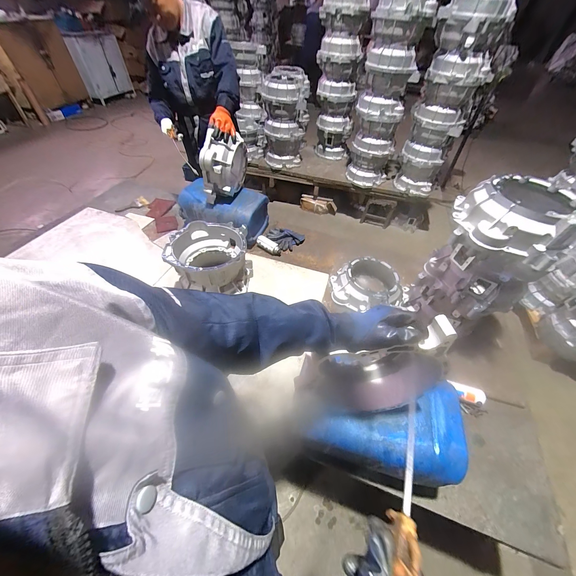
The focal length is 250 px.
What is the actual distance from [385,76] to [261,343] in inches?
73.66

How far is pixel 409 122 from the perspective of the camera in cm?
176.0

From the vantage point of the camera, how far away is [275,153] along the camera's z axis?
219.9 cm

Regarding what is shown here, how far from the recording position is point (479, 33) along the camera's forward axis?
1.25m

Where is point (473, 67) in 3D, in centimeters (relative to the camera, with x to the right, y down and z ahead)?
(100.8, -120.0, 136.7)

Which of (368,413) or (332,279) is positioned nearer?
(368,413)

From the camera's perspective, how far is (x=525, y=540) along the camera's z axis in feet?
2.24

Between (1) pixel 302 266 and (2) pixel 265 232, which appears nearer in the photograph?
(1) pixel 302 266

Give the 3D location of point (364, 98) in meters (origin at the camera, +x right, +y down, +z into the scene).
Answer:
(0.521, -1.280, 1.698)

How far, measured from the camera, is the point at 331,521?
3.302 ft

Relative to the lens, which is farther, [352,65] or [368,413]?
[352,65]

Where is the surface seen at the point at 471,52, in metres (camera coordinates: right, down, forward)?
(0.974, -1.248, 1.332)

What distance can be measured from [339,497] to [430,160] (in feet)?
6.82

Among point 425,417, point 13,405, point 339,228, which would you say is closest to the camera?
point 13,405

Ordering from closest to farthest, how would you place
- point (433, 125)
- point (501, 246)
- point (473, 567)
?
point (501, 246) < point (473, 567) < point (433, 125)

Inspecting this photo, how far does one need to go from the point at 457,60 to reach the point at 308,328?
1855mm

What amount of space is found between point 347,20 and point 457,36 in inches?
25.90

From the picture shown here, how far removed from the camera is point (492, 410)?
2.999ft

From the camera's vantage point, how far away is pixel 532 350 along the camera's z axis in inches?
57.50

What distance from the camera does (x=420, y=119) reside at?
1.68 meters

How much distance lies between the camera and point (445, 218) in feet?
7.59

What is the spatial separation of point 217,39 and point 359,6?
3.225 ft

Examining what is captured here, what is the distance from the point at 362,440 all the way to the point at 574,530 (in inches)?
47.62
